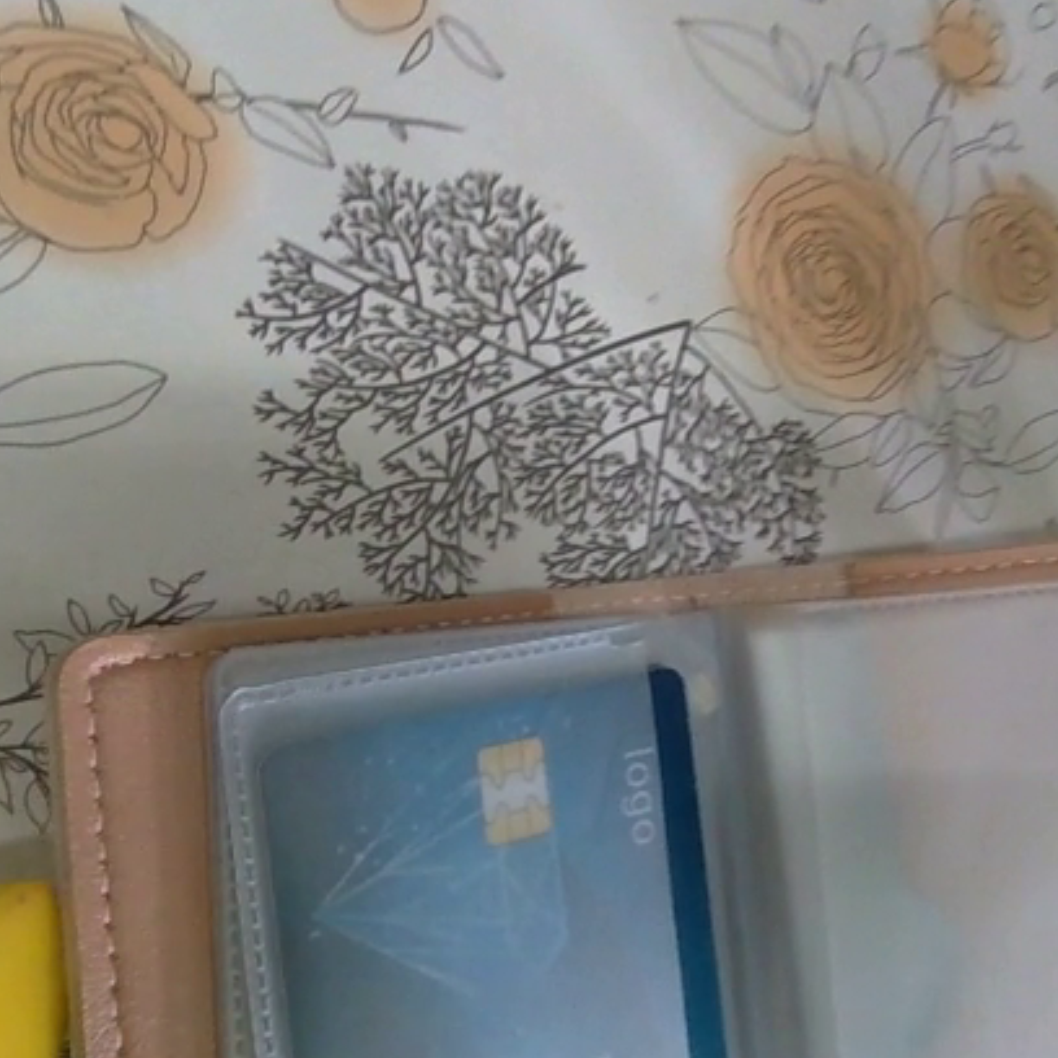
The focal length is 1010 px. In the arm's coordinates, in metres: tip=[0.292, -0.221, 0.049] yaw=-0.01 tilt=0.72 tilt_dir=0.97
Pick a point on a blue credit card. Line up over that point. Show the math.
Blue credit card: pixel (468, 942)
Where the gripper would land: (489, 885)
Error right in the picture ≈ -0.002 m
Error up in the picture ≈ -0.006 m
Picture right, in the arm's axes = (cos(yaw), sin(yaw)) = (cos(-0.01), sin(-0.01)) = (1.000, -0.010)
Picture up, in the arm's axes = (-sin(yaw), cos(yaw)) = (0.010, 1.000)
Move = error right · picture right + error up · picture up = -0.002 · (1.000, -0.010) + (-0.006) · (0.010, 1.000) = (-0.002, -0.006) m
Target = tip + move = (0.292, -0.221) + (-0.002, -0.006) = (0.290, -0.227) m
Length of the move = √((-0.002)² + (-0.006)²) = 0.006 m
Lined up already (within 0.02 m)? 0.006 < 0.02, so yes
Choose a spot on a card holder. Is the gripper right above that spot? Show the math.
Card holder: pixel (130, 916)
Where the gripper would land: (489, 885)
Error right in the picture ≈ -0.037 m
Error up in the picture ≈ -0.001 m
Picture right, in the arm's axes = (cos(yaw), sin(yaw)) = (cos(-0.01), sin(-0.01)) = (1.000, -0.010)
Picture up, in the arm's axes = (-sin(yaw), cos(yaw)) = (0.010, 1.000)
Move = error right · picture right + error up · picture up = -0.037 · (1.000, -0.010) + (-0.001) · (0.010, 1.000) = (-0.037, -0.001) m
Target = tip + move = (0.292, -0.221) + (-0.037, -0.001) = (0.255, -0.222) m
Length of the move = √((-0.037)² + (-0.001)²) = 0.037 m
Lined up (within 0.02 m)? 0.037 ≥ 0.02, so no
